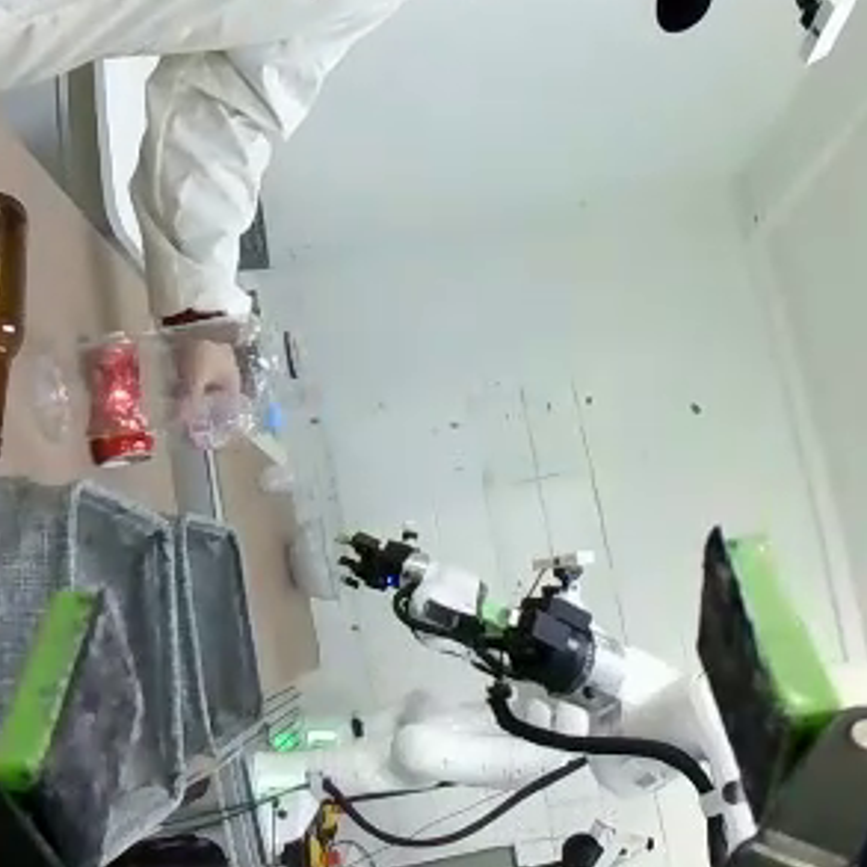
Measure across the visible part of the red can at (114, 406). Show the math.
Real size: about 12.2 cm
Edges: (104, 340), (124, 463)
Size in the image = sqrt((124 - 104)^2 + (463 - 340)^2) = 125 px
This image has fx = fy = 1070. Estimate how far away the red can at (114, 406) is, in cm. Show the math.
Depth = focal length * real size / size in the image = 1070 * 12.2 / 125 = 104.4 cm
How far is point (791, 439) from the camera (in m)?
3.58
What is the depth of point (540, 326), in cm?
381.7
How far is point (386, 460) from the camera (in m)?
3.69
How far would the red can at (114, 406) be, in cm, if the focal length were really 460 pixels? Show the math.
Depth = focal length * real size / size in the image = 460 * 12.2 / 125 = 44.9 cm
